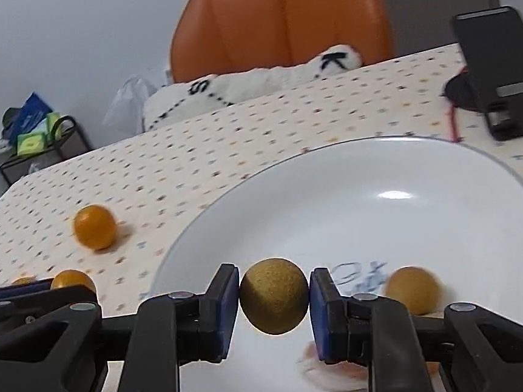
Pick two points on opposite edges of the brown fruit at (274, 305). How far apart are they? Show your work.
True span ~ 2.2 cm
Opposite edges: (274, 258), (274, 334)
Span in the image = 334 - 258 = 76 px
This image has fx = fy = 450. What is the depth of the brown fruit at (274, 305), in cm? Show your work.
Distance = focal length * true span / span in the image = 450 * 2.2 / 76 = 13.0 cm
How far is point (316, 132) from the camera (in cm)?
41.6
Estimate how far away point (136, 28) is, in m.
1.728
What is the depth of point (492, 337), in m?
0.079
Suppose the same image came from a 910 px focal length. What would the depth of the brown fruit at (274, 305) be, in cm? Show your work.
Distance = focal length * true span / span in the image = 910 * 2.2 / 76 = 26.3 cm
